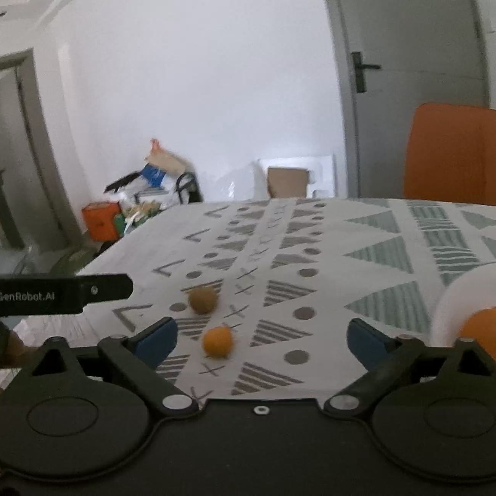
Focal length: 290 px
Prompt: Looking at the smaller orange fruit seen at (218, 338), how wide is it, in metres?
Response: About 0.024 m

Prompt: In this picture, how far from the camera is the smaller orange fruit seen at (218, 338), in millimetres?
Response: About 214 mm

